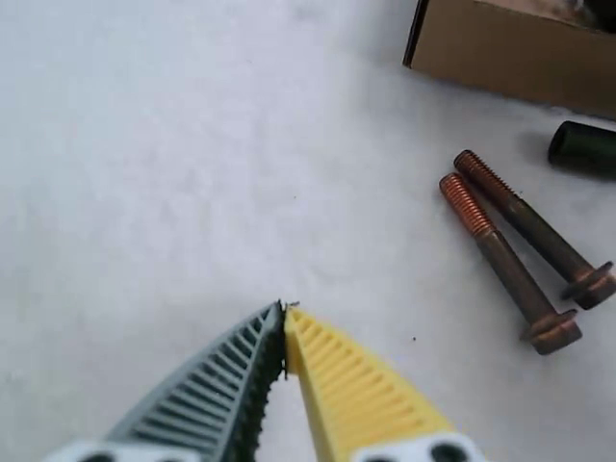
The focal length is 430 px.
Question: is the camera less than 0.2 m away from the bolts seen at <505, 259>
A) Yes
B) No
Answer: A

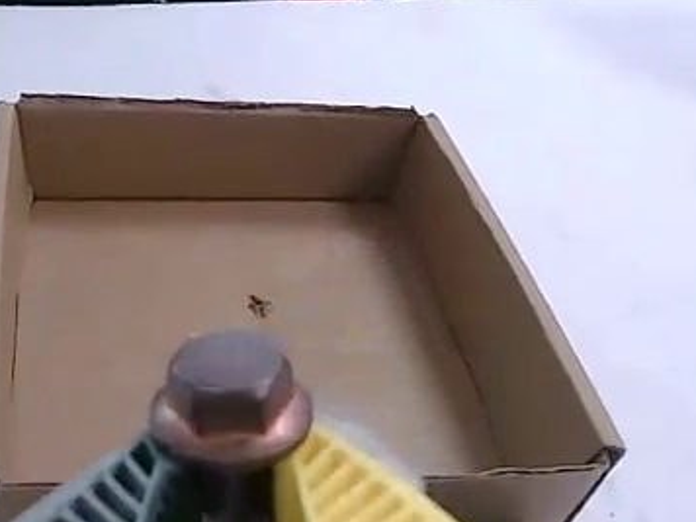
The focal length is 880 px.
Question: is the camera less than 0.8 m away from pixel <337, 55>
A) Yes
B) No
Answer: A

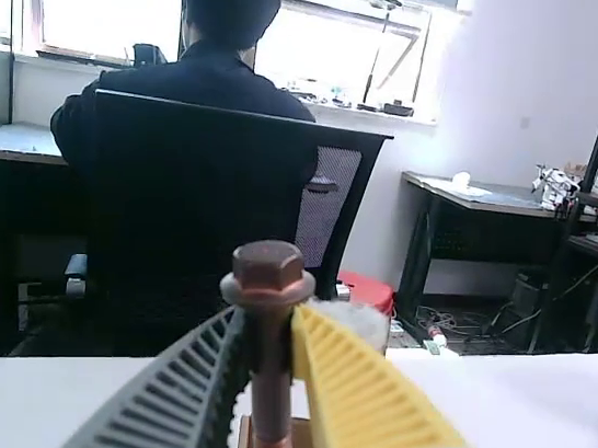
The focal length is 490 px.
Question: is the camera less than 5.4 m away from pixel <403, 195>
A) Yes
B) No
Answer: A

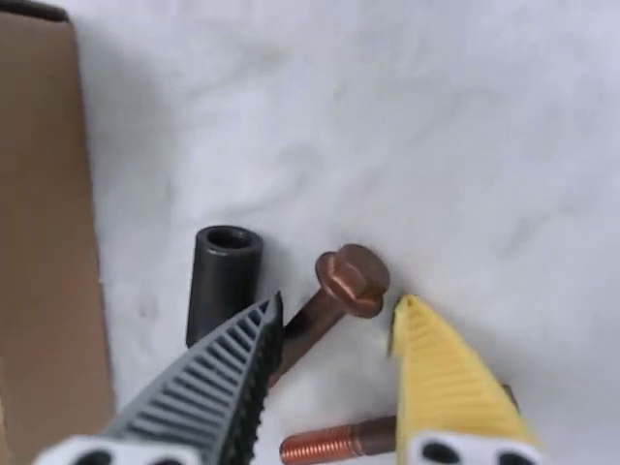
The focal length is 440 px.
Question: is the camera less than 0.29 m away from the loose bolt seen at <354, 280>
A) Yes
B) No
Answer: A

